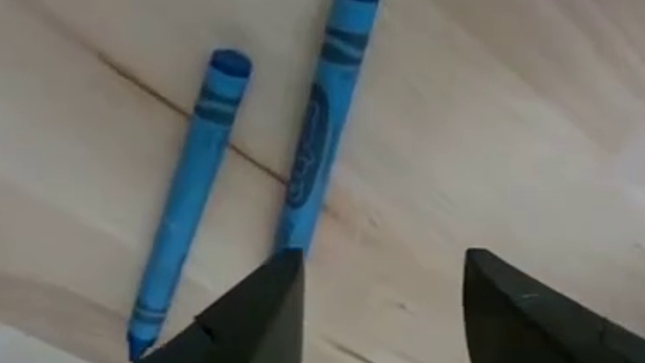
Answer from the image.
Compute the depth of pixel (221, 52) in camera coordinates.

11 cm

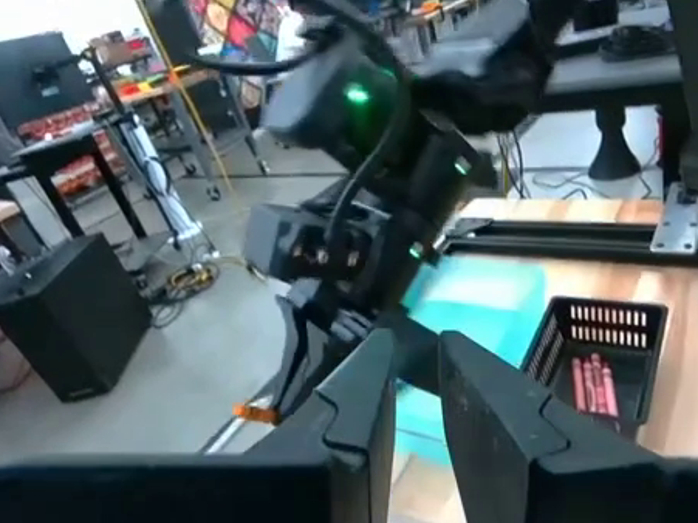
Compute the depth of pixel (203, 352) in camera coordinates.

237 cm

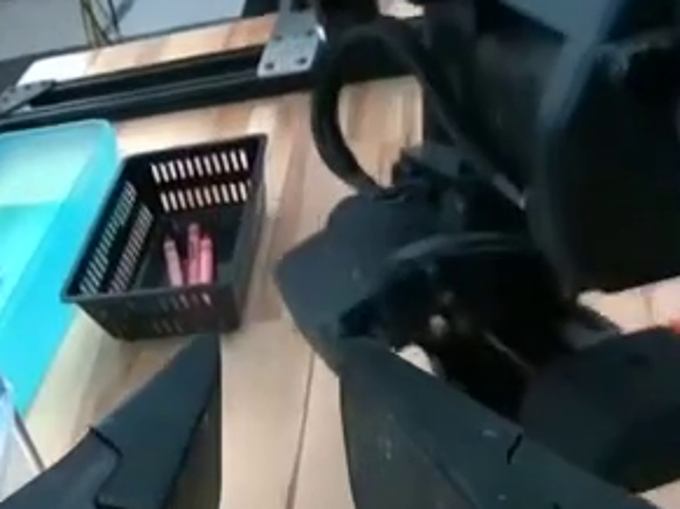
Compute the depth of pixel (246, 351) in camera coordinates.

45 cm

